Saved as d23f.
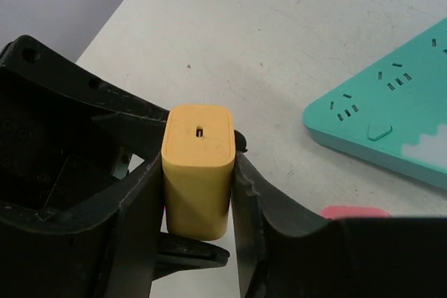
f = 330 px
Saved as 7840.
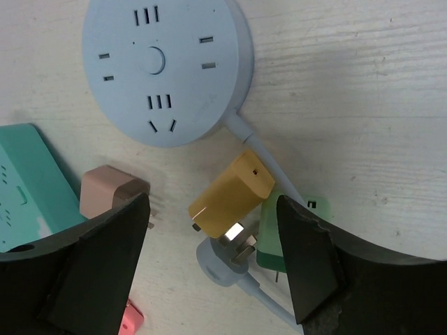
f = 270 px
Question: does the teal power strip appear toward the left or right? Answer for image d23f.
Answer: right

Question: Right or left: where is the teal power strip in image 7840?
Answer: left

